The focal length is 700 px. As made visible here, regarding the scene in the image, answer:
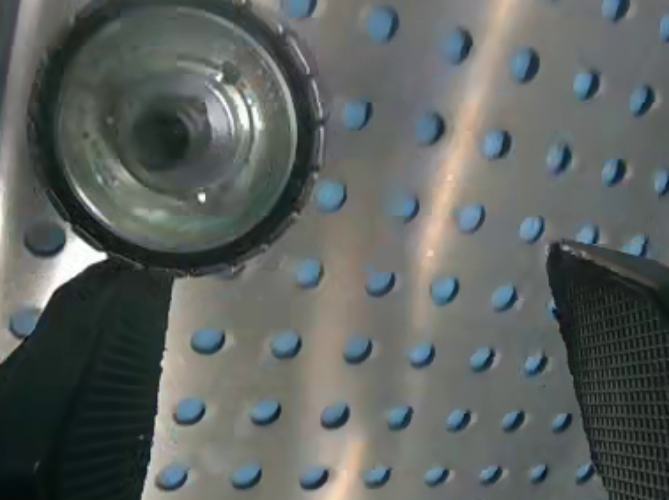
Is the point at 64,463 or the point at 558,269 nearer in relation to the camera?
the point at 64,463

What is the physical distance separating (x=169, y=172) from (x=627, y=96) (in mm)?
118

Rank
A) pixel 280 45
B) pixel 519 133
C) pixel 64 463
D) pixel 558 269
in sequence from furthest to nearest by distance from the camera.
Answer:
1. pixel 519 133
2. pixel 280 45
3. pixel 558 269
4. pixel 64 463

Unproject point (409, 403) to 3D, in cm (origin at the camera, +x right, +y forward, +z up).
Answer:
(1.9, 18.7, -3.9)

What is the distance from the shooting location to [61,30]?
0.117 meters

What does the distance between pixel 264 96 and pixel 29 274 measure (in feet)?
0.205

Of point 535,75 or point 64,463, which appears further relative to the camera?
point 535,75

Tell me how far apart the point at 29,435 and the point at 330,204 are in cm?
10.2

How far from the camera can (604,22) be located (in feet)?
0.539

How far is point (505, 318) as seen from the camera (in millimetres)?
188

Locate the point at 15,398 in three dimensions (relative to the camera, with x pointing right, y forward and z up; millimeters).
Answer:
(-31, 66, -14)

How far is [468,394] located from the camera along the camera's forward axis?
193 millimetres

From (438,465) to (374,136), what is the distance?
0.097 meters

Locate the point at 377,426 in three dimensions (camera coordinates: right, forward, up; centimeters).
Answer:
(1.1, 18.6, -4.5)

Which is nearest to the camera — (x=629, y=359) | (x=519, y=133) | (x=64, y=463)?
(x=64, y=463)

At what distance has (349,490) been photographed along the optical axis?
190mm

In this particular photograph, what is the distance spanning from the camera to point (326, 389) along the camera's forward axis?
0.575ft

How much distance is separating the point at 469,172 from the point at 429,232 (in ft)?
0.056

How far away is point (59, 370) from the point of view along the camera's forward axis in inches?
2.73

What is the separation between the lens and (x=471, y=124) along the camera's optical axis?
0.162 metres

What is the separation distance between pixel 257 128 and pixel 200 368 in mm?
63

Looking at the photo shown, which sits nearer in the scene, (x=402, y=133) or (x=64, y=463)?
(x=64, y=463)

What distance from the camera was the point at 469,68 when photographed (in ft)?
0.513
